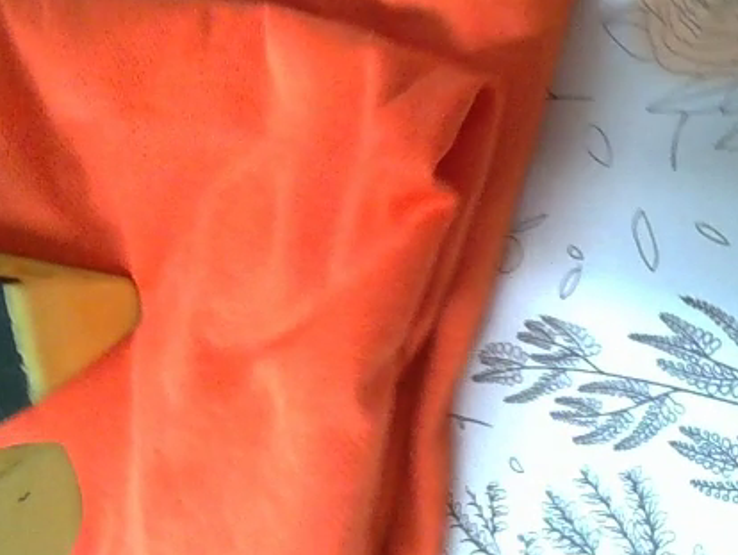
Along the viewing direction, how far away is the orange cloth at [296, 152]? Round it. Reply in plain English.
17 cm.
Compared with the jaws, is the orange cloth at [296, 152] on the left or the right? Reply in plain English.
Hmm, left.
